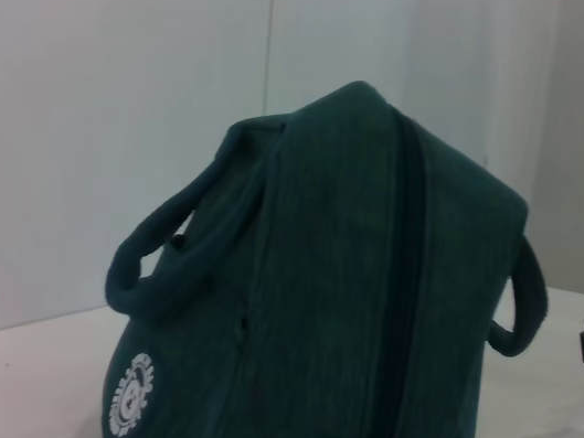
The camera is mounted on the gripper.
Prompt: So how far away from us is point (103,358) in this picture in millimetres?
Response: About 451 millimeters.

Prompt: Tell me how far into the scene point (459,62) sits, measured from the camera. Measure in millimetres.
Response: It's 1070 millimeters away.

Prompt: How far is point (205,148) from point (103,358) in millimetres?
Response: My estimate is 281 millimeters.

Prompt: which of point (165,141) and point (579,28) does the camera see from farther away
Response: Looks like point (579,28).

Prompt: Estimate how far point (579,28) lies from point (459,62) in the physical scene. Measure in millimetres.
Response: About 415 millimeters apart.

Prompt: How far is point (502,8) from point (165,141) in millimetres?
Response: 759 millimeters

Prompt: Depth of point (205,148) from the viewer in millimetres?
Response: Somewhere near 676 millimeters.

